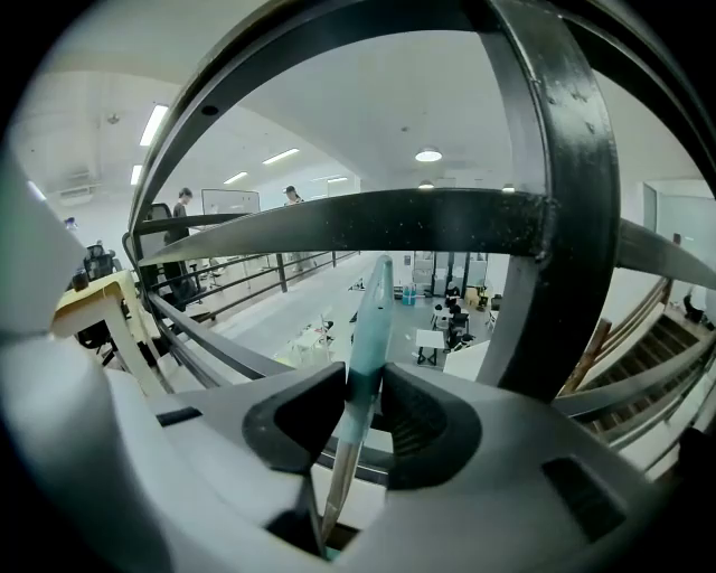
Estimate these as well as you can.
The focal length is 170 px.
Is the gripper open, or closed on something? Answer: It is closed on a slim, translucent teal object held between its jaws.
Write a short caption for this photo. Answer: A wrist camera view of a gripper in front of dark metal railings, overlooking a bright indoor workspace.
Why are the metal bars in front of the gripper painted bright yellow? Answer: The metal bars aren't bright yellow; they are black or dark grey.
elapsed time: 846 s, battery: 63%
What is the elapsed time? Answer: 846 s
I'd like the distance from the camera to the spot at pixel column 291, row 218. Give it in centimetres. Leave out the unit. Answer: 9.9
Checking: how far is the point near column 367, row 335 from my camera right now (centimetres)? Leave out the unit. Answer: 9.6
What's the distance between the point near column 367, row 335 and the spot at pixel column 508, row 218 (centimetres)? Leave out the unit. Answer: 9.7
